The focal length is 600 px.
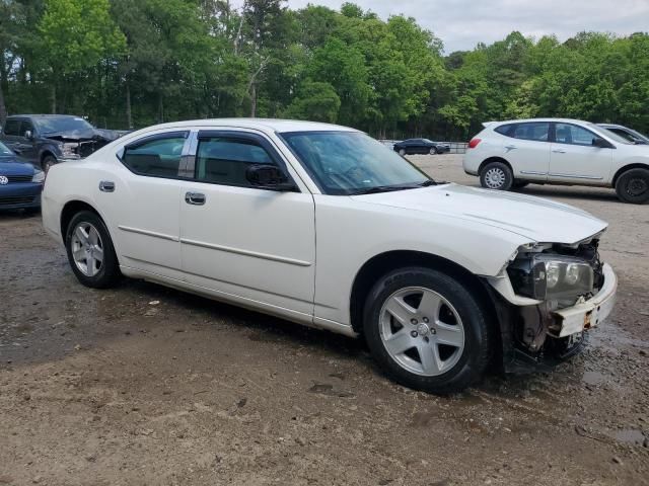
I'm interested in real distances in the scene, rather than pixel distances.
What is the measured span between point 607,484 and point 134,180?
3983 mm

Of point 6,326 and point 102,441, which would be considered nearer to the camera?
point 102,441

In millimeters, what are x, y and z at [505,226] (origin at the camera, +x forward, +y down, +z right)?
(3273, -92, 996)

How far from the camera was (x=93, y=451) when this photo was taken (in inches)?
112

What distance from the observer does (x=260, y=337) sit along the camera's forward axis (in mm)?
4383

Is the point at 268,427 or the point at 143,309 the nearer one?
the point at 268,427

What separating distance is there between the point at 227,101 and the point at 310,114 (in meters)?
9.25

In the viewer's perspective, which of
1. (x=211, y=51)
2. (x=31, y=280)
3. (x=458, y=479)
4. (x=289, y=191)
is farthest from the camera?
(x=211, y=51)

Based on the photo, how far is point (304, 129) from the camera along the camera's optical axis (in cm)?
446

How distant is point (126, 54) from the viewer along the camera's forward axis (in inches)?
1772

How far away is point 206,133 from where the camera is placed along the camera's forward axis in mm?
4605

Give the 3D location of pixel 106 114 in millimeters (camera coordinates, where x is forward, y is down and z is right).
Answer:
(52906, -11405, -19339)

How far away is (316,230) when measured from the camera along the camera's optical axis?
378cm

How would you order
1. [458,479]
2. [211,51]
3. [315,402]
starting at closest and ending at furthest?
[458,479]
[315,402]
[211,51]

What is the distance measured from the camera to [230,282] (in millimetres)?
4305

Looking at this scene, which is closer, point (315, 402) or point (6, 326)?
point (315, 402)

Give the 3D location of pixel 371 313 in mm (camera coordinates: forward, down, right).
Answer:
(3607, 427, 286)

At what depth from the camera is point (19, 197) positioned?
9.78 m

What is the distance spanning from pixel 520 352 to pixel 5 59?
165 ft

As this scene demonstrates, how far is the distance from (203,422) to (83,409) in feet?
2.28

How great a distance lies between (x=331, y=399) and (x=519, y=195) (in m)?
2.10

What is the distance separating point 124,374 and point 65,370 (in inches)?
15.7

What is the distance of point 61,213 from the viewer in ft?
18.4
